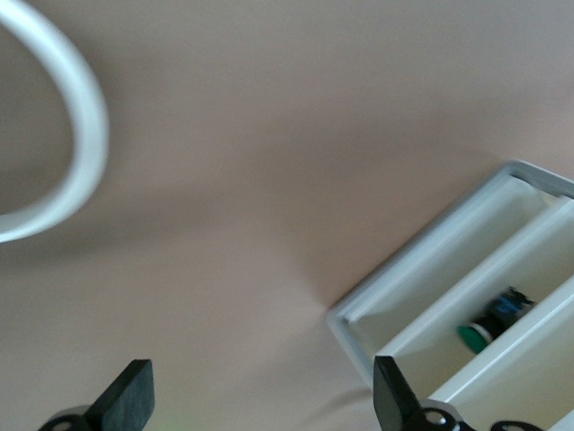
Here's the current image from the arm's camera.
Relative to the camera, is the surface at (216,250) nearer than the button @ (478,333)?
Yes.
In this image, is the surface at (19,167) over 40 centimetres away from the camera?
No.
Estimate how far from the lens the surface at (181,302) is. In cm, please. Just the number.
35.7
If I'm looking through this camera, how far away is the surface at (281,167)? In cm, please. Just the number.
32.2
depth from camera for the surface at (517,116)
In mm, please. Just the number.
394
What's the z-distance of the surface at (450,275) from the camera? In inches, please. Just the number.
16.3
